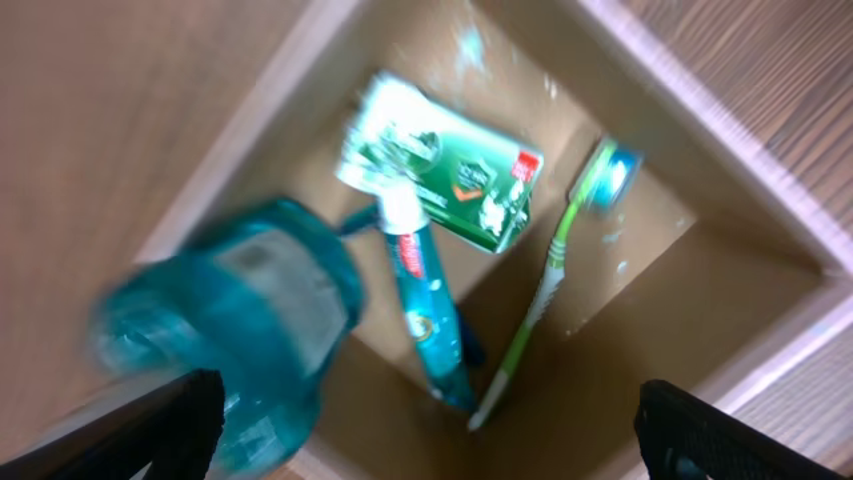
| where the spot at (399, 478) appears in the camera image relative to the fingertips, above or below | below |
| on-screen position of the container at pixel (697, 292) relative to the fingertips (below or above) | above |
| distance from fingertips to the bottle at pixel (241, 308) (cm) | 8.1 |
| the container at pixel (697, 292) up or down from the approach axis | down |
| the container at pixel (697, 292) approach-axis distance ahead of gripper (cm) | 9.3 |
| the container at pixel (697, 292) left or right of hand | right |
